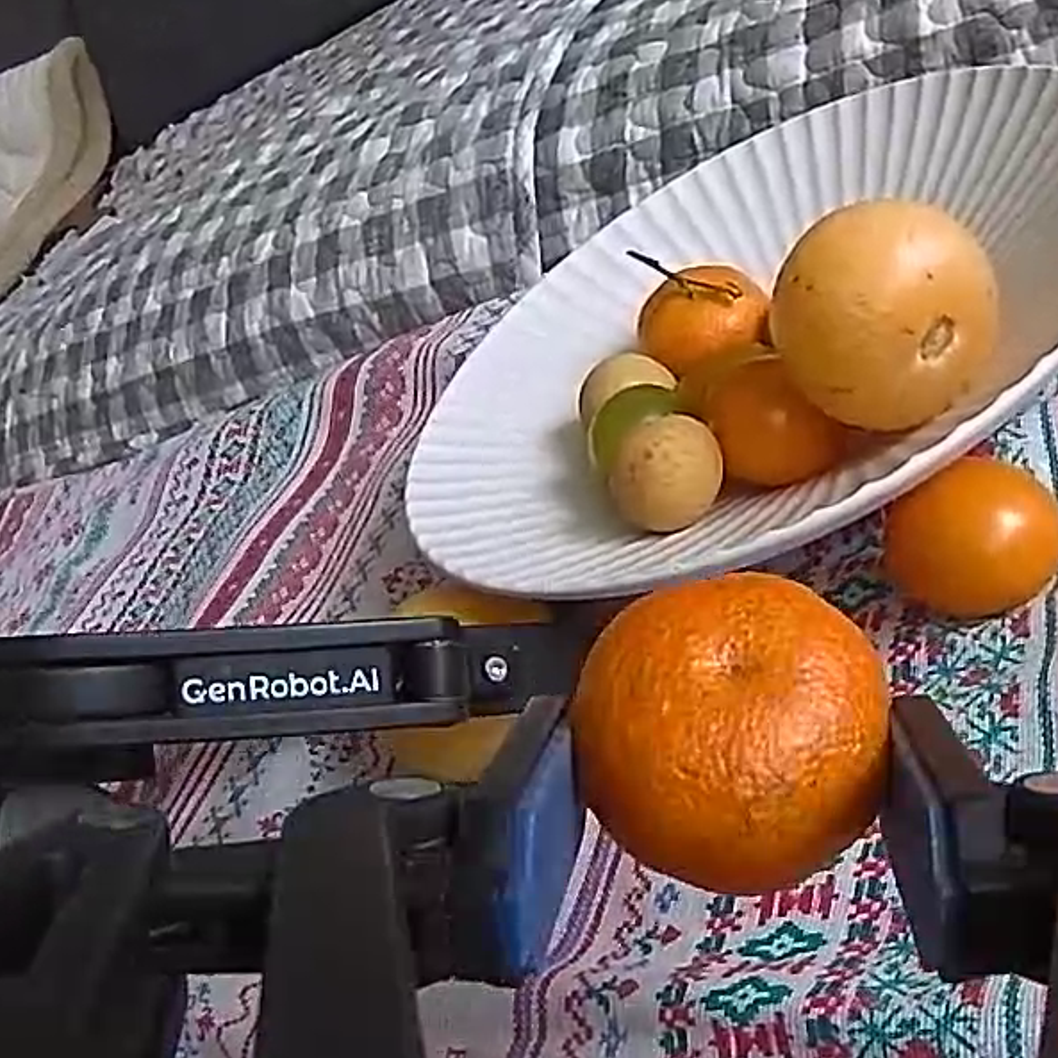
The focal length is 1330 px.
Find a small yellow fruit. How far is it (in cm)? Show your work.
Pixel: (664, 470)
Opposite edges: (609, 487), (721, 459)
Size in the image = sqrt((721 - 609)^2 + (487 - 459)^2) = 115 px
True size ≈ 2.6 cm
Depth = focal length * true size / size in the image = 1330 * 2.6 / 115 = 30.1 cm
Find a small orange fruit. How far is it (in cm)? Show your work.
Pixel: (971, 543)
Opposite edges: (900, 592), (1050, 492)
Size in the image = sqrt((1050 - 900)^2 + (592 - 492)^2) = 180 px
True size ≈ 3.6 cm
Depth = focal length * true size / size in the image = 1330 * 3.6 / 180 = 26.6 cm
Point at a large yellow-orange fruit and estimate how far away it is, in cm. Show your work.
Pixel: (882, 309)
Opposite edges: (805, 393), (966, 232)
Size in the image = sqrt((966 - 805)^2 + (393 - 232)^2) = 228 px
True size ≈ 4.8 cm
Depth = focal length * true size / size in the image = 1330 * 4.8 / 228 = 28.0 cm
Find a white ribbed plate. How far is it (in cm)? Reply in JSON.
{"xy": [1051, 163], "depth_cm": 33.5}
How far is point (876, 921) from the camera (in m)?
0.216
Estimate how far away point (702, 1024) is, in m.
0.212
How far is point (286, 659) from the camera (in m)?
0.221
